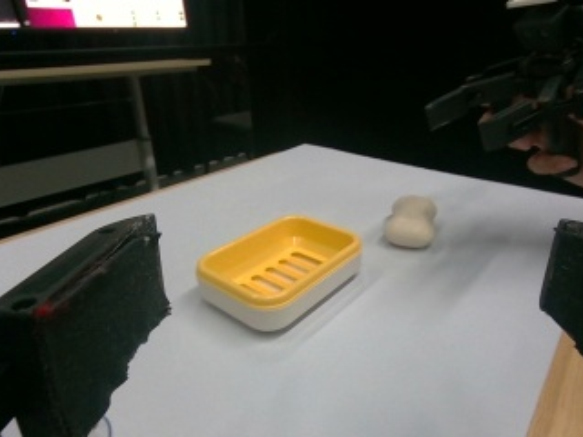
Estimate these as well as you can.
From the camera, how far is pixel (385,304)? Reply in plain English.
The distance between the lens and pixel (385,304) is 31.9 cm.

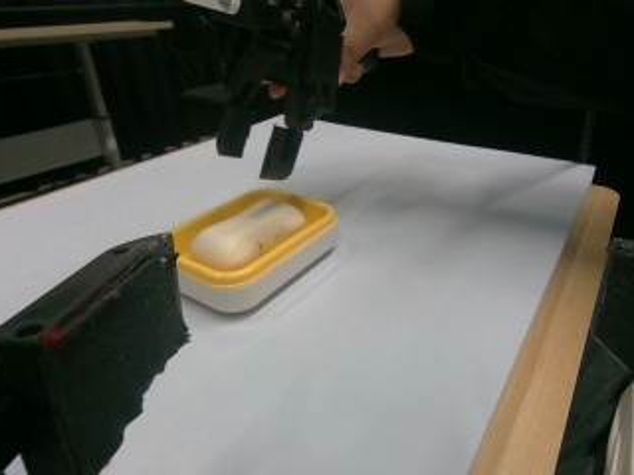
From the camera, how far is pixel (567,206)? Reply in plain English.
The distance between the lens and pixel (567,206) is 41.5 cm.

